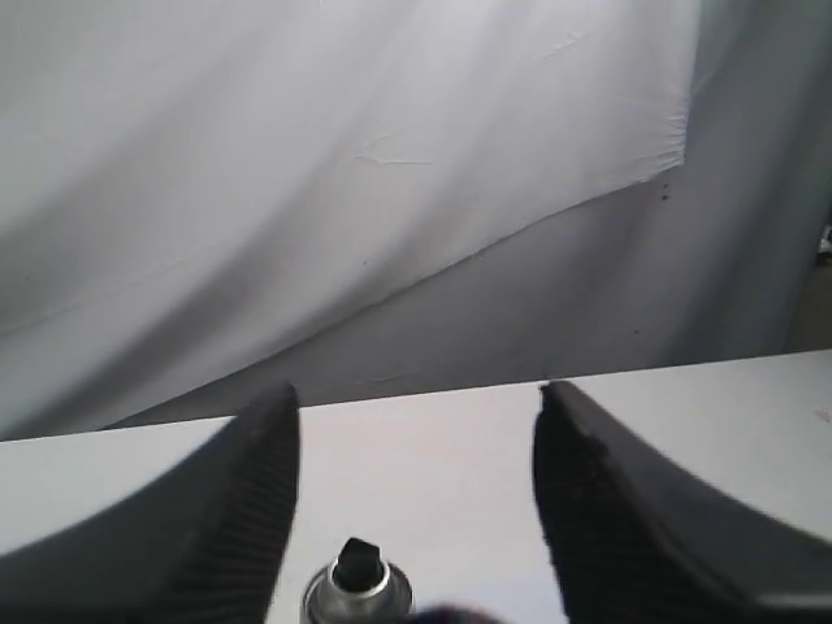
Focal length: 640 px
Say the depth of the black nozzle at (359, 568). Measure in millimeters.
317 millimeters
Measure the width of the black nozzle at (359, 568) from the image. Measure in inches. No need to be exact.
1 inch
